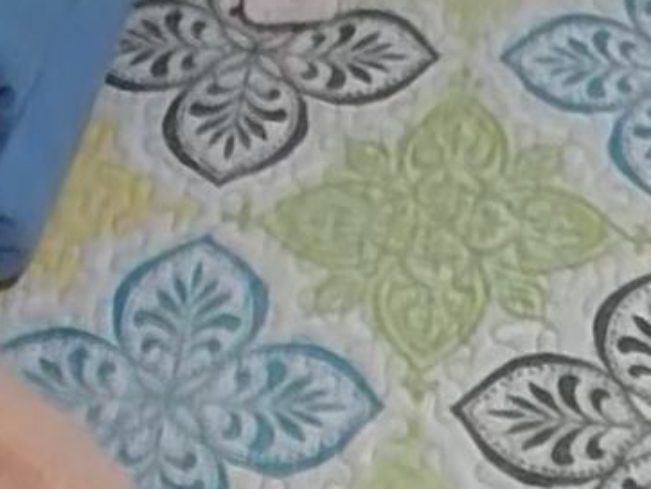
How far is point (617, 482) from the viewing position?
0.876 meters

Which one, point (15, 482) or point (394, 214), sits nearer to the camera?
point (15, 482)

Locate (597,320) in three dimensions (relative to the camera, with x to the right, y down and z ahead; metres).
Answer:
(0.180, 0.050, 0.936)

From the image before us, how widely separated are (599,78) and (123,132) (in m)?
0.345

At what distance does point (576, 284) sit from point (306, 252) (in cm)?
18.3

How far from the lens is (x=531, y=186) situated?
3.249 ft

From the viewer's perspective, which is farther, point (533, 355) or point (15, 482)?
point (533, 355)

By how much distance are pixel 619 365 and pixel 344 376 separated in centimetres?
17.9

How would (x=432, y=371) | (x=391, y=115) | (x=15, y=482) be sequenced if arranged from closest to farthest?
(x=15, y=482), (x=432, y=371), (x=391, y=115)

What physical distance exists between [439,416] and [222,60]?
12.73 inches

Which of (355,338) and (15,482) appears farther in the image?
(355,338)

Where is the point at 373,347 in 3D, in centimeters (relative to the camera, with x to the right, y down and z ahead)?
(3.1, 6.8, 93.5)

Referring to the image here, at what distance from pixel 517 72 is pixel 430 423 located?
29.0 centimetres

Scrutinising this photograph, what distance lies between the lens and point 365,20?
1.073m

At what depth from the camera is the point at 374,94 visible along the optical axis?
3.388 ft

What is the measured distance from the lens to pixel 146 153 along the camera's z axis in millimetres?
1021

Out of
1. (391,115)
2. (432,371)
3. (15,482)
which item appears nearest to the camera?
(15,482)

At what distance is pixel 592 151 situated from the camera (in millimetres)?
994

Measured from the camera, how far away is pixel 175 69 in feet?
3.465

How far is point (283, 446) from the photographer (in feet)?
2.935

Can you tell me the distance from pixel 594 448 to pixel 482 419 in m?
0.072

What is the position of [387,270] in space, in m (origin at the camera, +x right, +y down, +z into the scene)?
(0.042, 0.018, 0.961)

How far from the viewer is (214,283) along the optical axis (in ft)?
3.126
